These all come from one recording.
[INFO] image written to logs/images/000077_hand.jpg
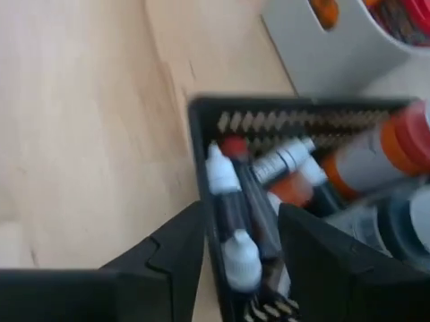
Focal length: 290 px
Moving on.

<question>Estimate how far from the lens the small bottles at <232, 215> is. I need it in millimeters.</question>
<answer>136 millimeters</answer>
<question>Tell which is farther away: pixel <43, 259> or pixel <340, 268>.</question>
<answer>pixel <43, 259></answer>
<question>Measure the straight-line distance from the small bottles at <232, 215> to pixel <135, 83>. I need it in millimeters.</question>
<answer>113 millimeters</answer>
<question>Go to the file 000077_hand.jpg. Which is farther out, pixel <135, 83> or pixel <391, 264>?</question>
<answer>pixel <135, 83></answer>
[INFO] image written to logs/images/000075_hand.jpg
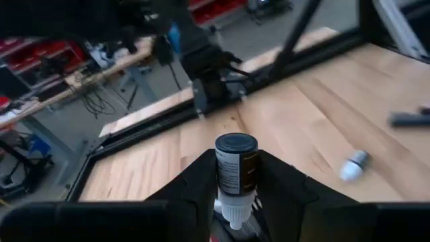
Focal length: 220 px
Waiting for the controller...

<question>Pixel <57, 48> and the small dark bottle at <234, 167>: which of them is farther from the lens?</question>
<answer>pixel <57, 48></answer>
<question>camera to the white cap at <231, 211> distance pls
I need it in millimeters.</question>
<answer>102 millimeters</answer>
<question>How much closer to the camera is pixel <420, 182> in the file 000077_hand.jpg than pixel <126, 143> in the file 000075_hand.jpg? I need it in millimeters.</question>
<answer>410 millimeters</answer>
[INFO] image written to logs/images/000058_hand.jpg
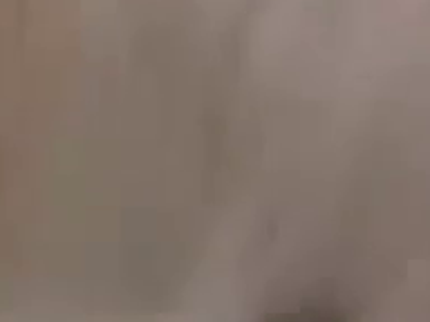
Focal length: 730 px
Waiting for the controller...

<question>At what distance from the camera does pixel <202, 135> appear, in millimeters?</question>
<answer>119 millimeters</answer>
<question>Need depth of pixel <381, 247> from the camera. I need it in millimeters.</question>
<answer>128 millimeters</answer>
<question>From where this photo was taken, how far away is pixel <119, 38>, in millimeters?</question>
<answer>114 millimeters</answer>
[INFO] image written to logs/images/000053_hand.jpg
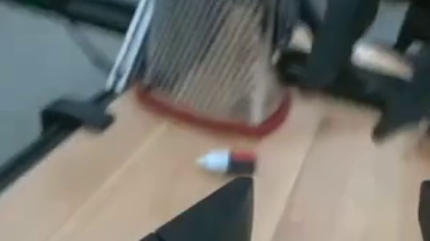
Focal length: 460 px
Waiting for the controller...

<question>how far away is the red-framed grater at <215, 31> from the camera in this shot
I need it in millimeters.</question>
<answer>419 millimeters</answer>
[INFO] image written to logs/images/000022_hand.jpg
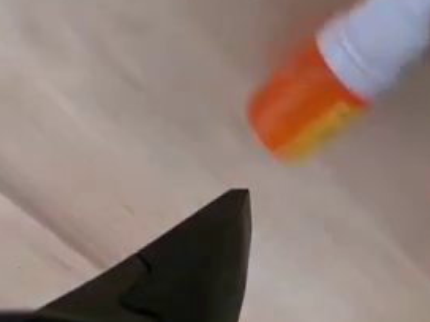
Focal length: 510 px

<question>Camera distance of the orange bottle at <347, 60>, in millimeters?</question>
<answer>103 millimeters</answer>
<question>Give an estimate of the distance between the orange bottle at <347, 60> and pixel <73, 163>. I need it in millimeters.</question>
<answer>89 millimeters</answer>
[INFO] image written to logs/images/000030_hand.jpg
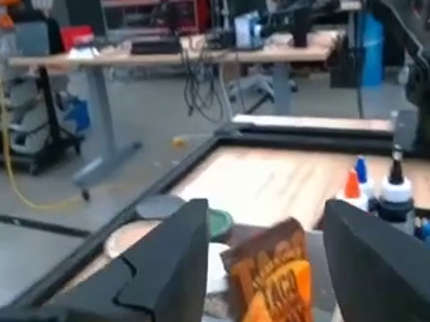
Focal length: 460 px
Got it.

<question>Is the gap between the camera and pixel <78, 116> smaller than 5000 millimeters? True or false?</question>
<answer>true</answer>
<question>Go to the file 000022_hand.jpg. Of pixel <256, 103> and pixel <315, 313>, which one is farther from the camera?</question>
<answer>pixel <315, 313></answer>
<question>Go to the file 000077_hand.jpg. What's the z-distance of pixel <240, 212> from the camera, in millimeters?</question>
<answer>138 millimeters</answer>
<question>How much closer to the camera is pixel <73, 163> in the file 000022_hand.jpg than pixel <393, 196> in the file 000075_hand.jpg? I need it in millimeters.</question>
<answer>84 millimeters</answer>
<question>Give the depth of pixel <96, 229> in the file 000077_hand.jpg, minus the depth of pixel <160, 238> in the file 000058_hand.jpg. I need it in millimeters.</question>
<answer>32 millimeters</answer>
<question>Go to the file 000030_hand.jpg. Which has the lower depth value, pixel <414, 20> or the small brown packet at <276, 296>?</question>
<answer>the small brown packet at <276, 296></answer>
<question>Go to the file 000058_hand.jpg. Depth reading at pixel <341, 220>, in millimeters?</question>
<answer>126 millimeters</answer>
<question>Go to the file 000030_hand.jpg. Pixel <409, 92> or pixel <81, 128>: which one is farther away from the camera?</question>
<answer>pixel <81, 128></answer>
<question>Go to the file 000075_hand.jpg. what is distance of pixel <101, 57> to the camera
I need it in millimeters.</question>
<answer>1735 millimeters</answer>
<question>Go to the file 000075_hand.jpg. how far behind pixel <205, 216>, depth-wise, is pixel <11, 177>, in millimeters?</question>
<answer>2112 millimeters</answer>
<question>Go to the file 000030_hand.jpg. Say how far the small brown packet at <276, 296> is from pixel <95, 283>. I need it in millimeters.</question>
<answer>281 millimeters</answer>
